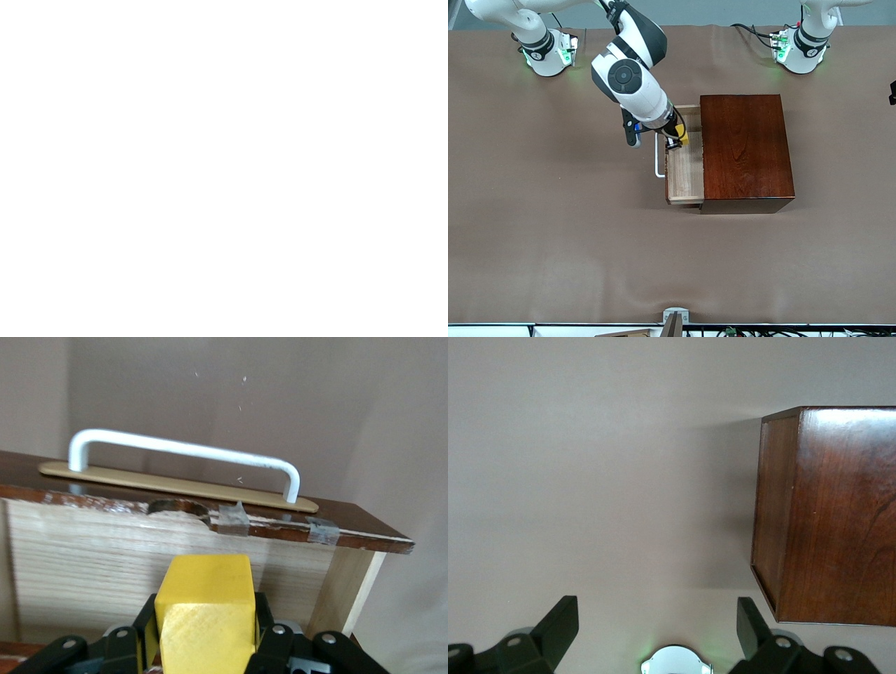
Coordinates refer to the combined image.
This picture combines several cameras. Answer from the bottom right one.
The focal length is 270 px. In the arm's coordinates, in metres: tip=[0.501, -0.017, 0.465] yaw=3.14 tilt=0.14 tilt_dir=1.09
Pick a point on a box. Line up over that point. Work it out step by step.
Box: pixel (830, 512)
Spot straight below the gripper: (682, 493)
Offset right in the picture ≈ 0.229 m
Offset up in the picture ≈ 0.000 m
Picture right, in the arm's axes = (cos(yaw), sin(yaw)) = (cos(3.14), sin(3.14)) = (-1.000, 0.002)
Picture up, in the arm's axes = (-sin(yaw), cos(yaw)) = (-0.002, -1.000)
Move = offset right · picture right + offset up · picture up = 0.229 · (-1.000, 0.002) + 0.000 · (-0.002, -1.000) = (-0.229, 0.000) m
New position = tip + move = (0.501, -0.017) + (-0.229, 0.000) = (0.272, -0.017) m
Distance to move = √((-0.229)² + 0.000²) = 0.229 m
Lined up to begin with (within 0.02 m)? 0.229 ≥ 0.02, so no
